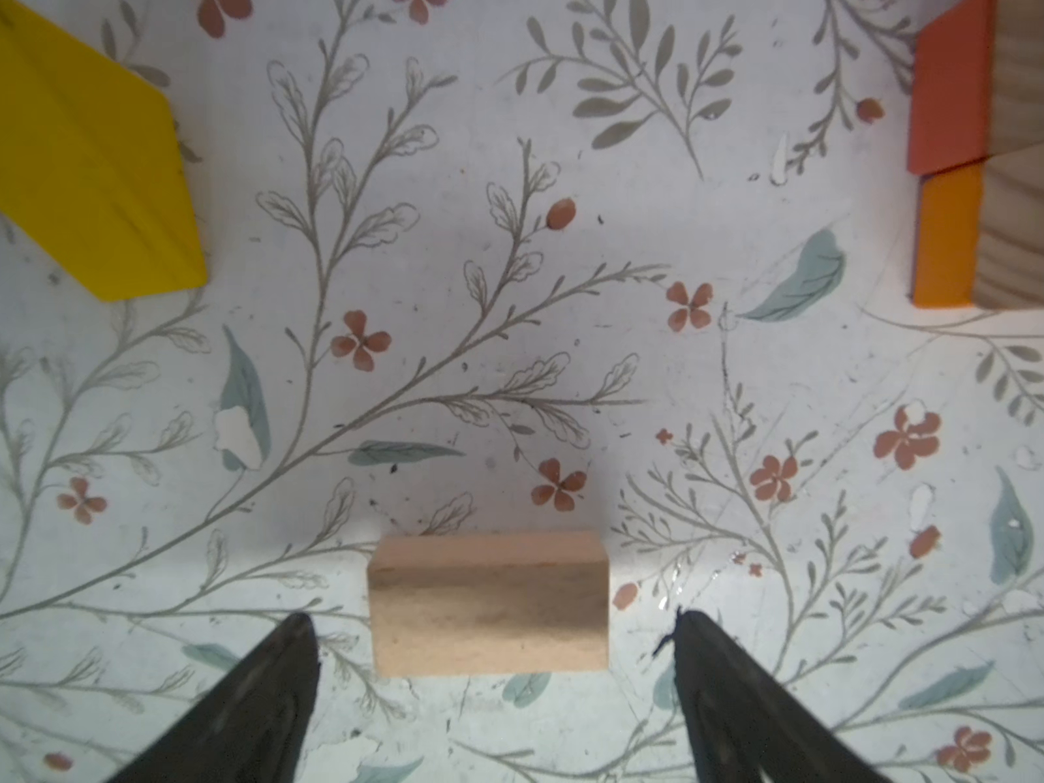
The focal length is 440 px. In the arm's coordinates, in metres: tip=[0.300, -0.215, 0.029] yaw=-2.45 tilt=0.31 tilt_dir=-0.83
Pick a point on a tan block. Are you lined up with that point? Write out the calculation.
Tan block: at (489, 604)
Where the gripper would land: (498, 604)
Error right in the picture: about -0.001 m
Error up in the picture: about 0.000 m
Picture right, in the arm's axes = (cos(yaw), sin(yaw)) = (cos(-2.45), sin(-2.45)) = (-0.770, -0.638)
Picture up, in the arm's axes = (-sin(yaw), cos(yaw)) = (0.638, -0.770)
Move = error right * picture right + error up * picture up = -0.001 * (-0.770, -0.638) + 0.000 * (0.638, -0.770) = (0.001, 0.001) m
New position = tip + move = (0.300, -0.215) + (0.001, 0.001) = (0.301, -0.214) m
Length of the move = sqrt(0.001^2 + 0.001^2) = 0.001 m
Lined up (within 0.02 m)? 0.001 < 0.02, so yes
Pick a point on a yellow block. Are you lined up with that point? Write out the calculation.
Yellow block: at (53, 149)
Where the gripper would land: (498, 604)
Error right in the picture: about -0.082 m
Error up in the picture: about 0.092 m
Picture right, in the arm's axes = (cos(yaw), sin(yaw)) = (cos(-2.45), sin(-2.45)) = (-0.770, -0.638)
Picture up, in the arm's axes = (-sin(yaw), cos(yaw)) = (0.638, -0.770)
Move = error right * picture right + error up * picture up = -0.082 * (-0.770, -0.638) + 0.092 * (0.638, -0.770) = (0.122, -0.019) m
New position = tip + move = (0.300, -0.215) + (0.122, -0.019) = (0.422, -0.234) m
Length of the move = sqrt(0.122^2 + (-0.019)^2) = 0.123 m
Lined up (within 0.02 m)? 0.123 >= 0.02, so no
